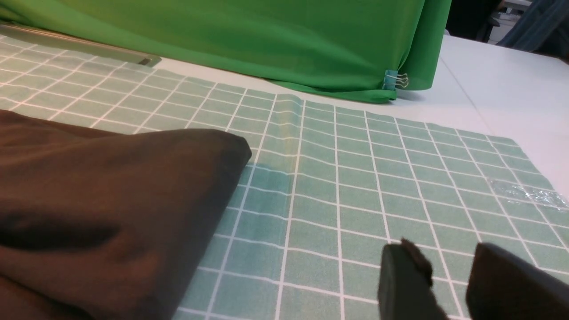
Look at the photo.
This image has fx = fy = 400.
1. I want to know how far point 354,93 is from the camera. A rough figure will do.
Estimated at 58 centimetres.
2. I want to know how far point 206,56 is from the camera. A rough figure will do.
Estimated at 60 centimetres.
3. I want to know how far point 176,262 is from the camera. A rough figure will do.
Estimated at 25 centimetres.
